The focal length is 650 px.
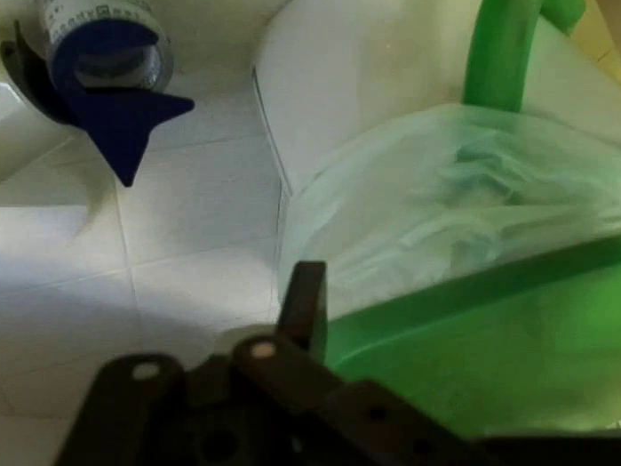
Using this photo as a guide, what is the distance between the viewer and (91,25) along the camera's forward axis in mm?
266

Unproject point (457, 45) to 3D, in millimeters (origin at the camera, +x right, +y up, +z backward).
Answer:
(62, 79, -270)

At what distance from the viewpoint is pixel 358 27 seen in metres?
0.299

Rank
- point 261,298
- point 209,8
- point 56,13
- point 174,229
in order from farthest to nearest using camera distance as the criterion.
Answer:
1. point 261,298
2. point 174,229
3. point 209,8
4. point 56,13

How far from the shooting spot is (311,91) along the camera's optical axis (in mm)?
296

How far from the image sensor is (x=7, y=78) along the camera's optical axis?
0.281 metres

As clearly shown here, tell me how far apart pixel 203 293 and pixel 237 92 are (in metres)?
0.194

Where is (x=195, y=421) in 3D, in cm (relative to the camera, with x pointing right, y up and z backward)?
(-1.9, -3.2, -11.4)

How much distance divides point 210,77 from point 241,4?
4.6 centimetres

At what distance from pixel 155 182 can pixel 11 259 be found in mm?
100

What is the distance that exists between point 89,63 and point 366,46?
0.119m

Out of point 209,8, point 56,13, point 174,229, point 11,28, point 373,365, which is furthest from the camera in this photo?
point 174,229

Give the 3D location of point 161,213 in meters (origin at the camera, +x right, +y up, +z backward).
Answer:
(-0.096, 0.013, -0.435)

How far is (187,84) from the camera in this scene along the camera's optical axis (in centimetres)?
36.3

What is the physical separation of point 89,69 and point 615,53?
0.373 meters

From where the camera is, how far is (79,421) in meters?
0.101

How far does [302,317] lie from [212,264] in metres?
0.369

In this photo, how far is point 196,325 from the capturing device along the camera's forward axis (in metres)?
0.551

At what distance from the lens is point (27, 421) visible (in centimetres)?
57.5

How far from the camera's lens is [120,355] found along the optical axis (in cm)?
56.7

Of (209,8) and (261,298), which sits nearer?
(209,8)

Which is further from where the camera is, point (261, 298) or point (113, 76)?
point (261, 298)

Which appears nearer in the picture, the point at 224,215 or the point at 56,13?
the point at 56,13
